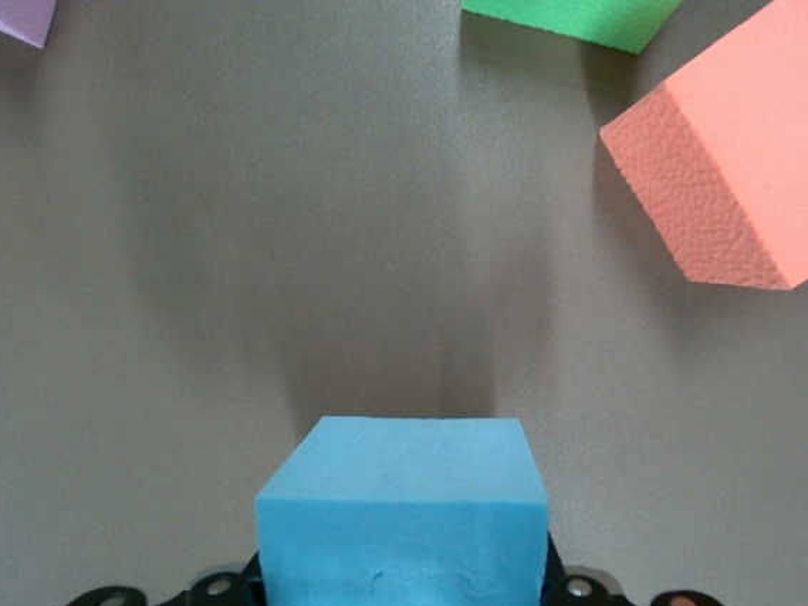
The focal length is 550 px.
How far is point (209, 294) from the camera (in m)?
0.192
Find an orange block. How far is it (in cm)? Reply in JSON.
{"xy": [759, 156], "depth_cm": 12.9}
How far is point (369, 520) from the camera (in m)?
0.106
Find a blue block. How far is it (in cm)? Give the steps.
Pixel: (405, 525)
Edges: (260, 549), (546, 549)
Apparent span = 546 - 260 = 286 px
Real span ~ 5.5 cm
Distance = focal length * real span / apparent span = 550 * 5.5 / 286 = 10.6 cm
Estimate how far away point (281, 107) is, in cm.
18.3
